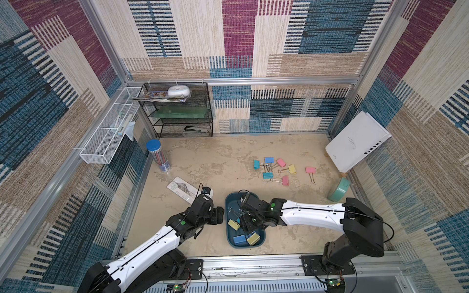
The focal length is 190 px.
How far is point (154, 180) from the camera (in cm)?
102.4
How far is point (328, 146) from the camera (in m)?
1.044
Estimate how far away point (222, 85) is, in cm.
100.3
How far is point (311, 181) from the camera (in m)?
1.004
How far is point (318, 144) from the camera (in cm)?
117.9
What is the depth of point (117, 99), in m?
0.844
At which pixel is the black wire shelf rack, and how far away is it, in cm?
(177, 109), 108.5 cm
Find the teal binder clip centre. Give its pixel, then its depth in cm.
(265, 175), 101.9 cm
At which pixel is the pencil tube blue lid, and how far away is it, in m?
(153, 146), 0.907 m
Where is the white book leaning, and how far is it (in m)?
(360, 138), 0.913 m
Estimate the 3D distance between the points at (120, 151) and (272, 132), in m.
0.900
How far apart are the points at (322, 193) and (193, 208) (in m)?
0.676
